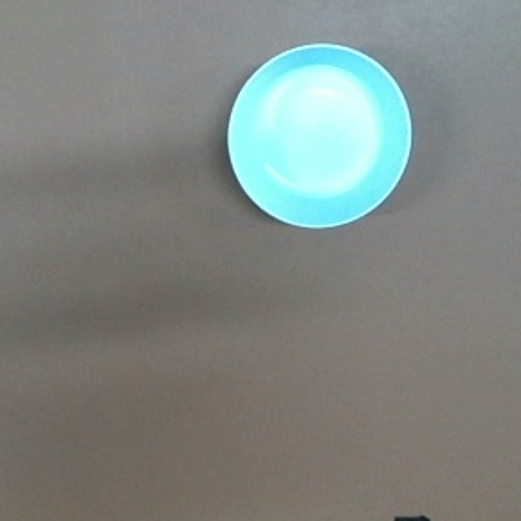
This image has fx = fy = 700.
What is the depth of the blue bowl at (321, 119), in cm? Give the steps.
Real size: about 12.2 cm
Opposite edges: (319, 45), (319, 228)
Apparent size = 228 - 45 = 183 px
Distance from the camera = focal length * real size / apparent size = 700 * 12.2 / 183 = 46.7 cm
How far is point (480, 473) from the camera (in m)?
0.57
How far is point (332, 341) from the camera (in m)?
0.55
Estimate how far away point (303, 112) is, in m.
0.49
